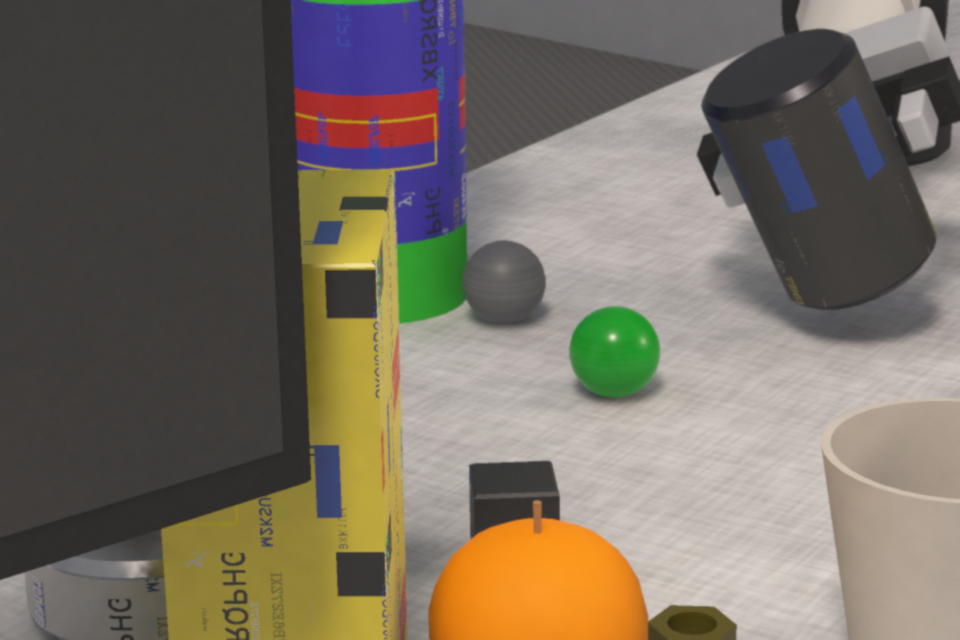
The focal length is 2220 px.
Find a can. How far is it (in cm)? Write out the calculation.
Location: (820, 169)
Opposite edges: (764, 43), (874, 299)
Span in pixels = sqrt((874 - 764)^2 + (299 - 43)^2) = 279 px
Physical span: about 12.7 cm
Depth = focal length * physical span / span in pixels = 2220 * 12.7 / 279 = 101.1 cm
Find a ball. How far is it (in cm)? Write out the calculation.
Location: (504, 282)
Opposite edges: (474, 253), (533, 311)
Span in pixels = sqrt((533 - 474)^2 + (311 - 253)^2) = 83 px
Physical span: about 3.9 cm
Depth = focal length * physical span / span in pixels = 2220 * 3.9 / 83 = 104.3 cm
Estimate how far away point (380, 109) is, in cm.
102.9
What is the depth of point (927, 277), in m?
1.120
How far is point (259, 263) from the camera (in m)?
0.573
